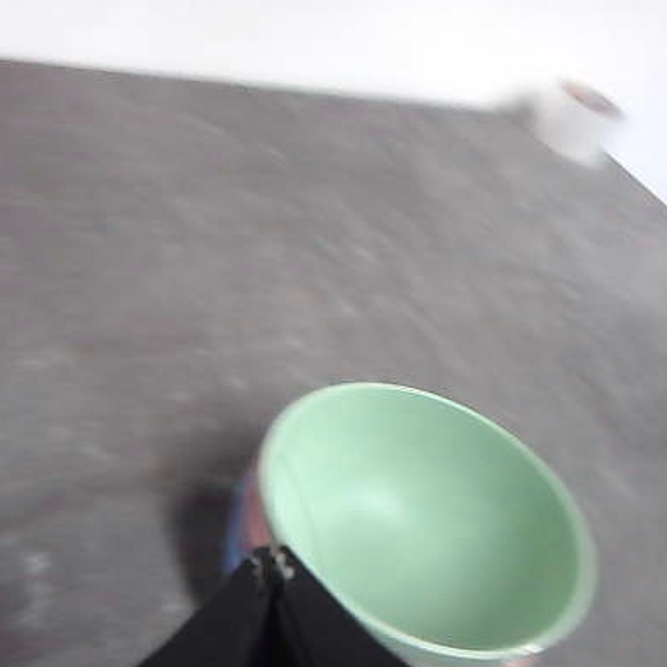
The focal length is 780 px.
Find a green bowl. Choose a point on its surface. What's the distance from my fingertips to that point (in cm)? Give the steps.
Where the fingertips would meet: pixel (271, 572), depth ≈ 13.3 cm
Green bowl: pixel (421, 512), depth ≈ 42.3 cm
Ahead = object depth − fingertip depth = 42.3 − 13.3 = 29.0 cm
Right of the fingertips ≈ 8.1 cm
Down from the fingertips ≈ 2.6 cm
Straight-line distance = √(ahead² + right² + down²) = √(29.0² + 8.1² + 2.6²) = 30.2 cm
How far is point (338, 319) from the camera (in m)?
0.614
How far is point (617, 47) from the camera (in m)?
1.056
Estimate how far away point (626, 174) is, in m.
1.056
